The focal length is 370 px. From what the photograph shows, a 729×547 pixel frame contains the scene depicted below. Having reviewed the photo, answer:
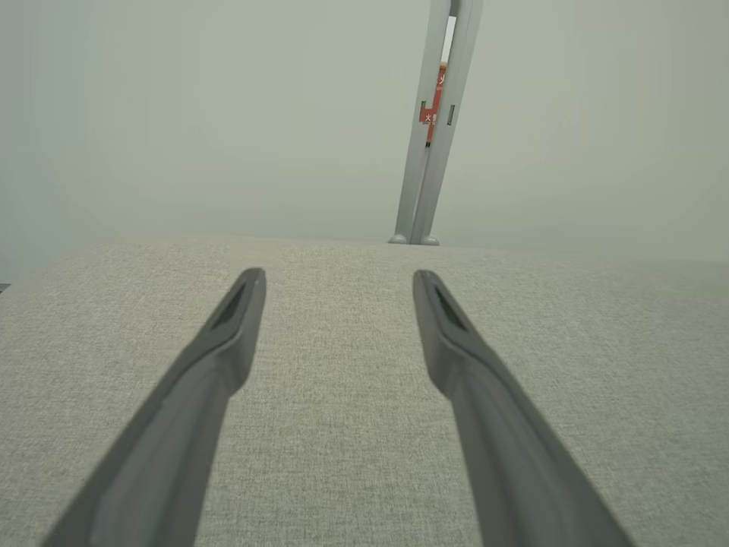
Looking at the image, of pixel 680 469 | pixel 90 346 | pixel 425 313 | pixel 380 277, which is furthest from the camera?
pixel 380 277

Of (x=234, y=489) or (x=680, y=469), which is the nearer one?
(x=234, y=489)

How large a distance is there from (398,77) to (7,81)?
681 mm

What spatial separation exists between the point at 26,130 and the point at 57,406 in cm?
66.7

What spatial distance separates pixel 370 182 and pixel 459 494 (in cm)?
59.6

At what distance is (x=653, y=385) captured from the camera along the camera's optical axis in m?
0.293

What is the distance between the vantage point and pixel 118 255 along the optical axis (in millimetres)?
381

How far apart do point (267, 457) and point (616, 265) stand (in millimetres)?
474

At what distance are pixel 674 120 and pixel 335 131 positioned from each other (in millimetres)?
639

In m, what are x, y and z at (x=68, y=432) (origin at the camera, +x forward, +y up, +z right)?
(0.203, -0.096, -0.176)

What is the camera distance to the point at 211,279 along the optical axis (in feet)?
1.140

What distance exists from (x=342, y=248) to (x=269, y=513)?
0.982 ft

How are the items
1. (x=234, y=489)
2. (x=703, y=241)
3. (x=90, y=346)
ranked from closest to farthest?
(x=234, y=489) < (x=90, y=346) < (x=703, y=241)

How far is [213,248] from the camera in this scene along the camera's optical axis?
408mm

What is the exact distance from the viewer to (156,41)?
0.555 meters

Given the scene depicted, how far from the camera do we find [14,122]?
58.6cm

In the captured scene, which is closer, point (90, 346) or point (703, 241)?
point (90, 346)

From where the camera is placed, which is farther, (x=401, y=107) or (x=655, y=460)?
(x=401, y=107)

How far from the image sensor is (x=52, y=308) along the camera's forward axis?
297 mm

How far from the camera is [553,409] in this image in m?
0.262

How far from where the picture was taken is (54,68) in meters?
0.553

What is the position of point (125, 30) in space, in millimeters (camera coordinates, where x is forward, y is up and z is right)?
(540, 395, -385)

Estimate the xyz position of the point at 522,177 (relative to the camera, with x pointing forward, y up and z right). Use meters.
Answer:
(0.750, 0.190, 0.308)
